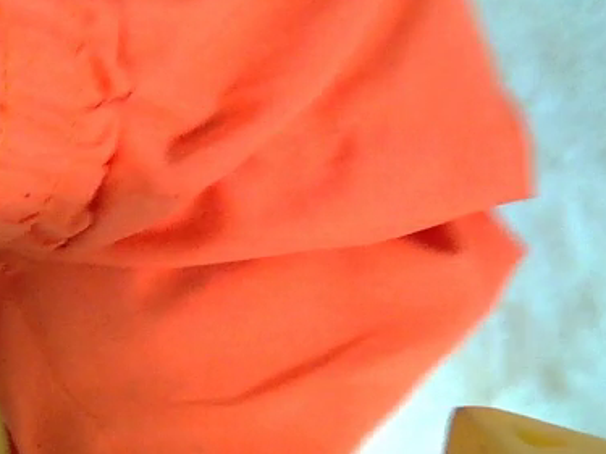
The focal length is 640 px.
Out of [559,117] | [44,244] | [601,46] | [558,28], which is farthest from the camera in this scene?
[601,46]

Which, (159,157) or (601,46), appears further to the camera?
(601,46)

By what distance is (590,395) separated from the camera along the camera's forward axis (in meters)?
0.349

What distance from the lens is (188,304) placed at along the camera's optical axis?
0.505ft

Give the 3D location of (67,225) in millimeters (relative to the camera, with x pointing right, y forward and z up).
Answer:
(-45, 117, 0)

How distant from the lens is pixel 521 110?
37.6 centimetres

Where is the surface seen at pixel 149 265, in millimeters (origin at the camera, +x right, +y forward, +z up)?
(-35, 143, -9)

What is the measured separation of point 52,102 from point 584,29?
0.483 m

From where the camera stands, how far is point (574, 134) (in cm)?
42.7

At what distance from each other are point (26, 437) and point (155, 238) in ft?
0.162

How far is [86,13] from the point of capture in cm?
11.7

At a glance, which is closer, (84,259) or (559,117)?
(84,259)

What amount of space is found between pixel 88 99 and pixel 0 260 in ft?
0.142

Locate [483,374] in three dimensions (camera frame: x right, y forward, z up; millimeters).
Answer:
(75, 282, -62)

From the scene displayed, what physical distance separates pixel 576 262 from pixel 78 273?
315 mm

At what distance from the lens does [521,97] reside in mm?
381

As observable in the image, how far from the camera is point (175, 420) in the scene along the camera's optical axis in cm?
14.1

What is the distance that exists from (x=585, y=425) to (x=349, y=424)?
0.698ft

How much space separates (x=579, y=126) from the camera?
1.428ft

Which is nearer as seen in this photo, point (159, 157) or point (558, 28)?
point (159, 157)

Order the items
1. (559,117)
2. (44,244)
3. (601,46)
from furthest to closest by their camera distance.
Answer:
1. (601,46)
2. (559,117)
3. (44,244)

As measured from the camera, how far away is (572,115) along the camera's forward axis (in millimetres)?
433

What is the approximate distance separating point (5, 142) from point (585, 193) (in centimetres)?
38.8
